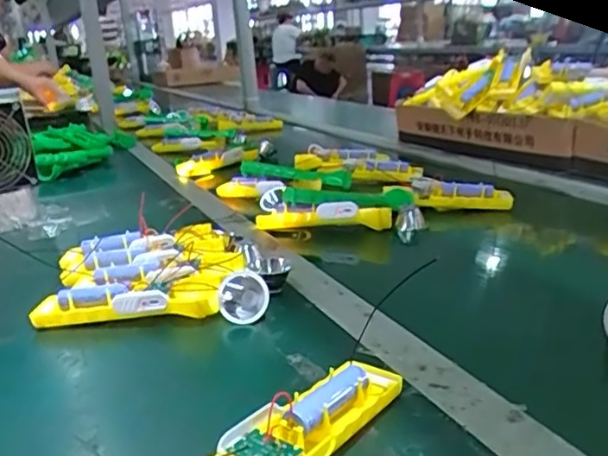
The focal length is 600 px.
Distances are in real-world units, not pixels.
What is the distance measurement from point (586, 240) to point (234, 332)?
0.653 m

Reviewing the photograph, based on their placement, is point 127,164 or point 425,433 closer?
point 425,433

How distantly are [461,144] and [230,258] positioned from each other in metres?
0.607

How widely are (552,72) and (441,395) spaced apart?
79.4 cm

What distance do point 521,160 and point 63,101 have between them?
4.377 feet

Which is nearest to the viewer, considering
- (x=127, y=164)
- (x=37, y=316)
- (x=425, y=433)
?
(x=425, y=433)

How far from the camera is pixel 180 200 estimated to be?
0.875 meters

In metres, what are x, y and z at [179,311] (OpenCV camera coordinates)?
(-0.106, 0.071, 0.508)

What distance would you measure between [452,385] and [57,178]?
907 millimetres

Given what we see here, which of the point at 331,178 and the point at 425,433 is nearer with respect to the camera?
the point at 425,433

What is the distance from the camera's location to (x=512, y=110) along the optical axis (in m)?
0.963

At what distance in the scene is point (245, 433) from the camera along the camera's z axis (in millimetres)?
333

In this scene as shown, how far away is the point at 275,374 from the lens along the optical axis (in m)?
0.454

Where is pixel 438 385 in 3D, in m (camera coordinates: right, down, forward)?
(0.090, 0.106, 0.405)

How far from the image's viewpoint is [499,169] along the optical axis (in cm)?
96.8

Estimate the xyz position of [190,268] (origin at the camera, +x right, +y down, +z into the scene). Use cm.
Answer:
(-10.4, 3.7, 55.1)

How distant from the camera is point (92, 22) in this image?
1.545 meters

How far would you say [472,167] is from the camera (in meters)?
0.986

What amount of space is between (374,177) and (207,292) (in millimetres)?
441

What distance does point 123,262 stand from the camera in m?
0.590

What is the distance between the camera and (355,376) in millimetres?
376

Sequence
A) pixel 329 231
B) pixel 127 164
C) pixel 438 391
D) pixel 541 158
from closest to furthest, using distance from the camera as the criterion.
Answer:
pixel 438 391, pixel 329 231, pixel 541 158, pixel 127 164

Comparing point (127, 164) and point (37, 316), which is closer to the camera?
point (37, 316)
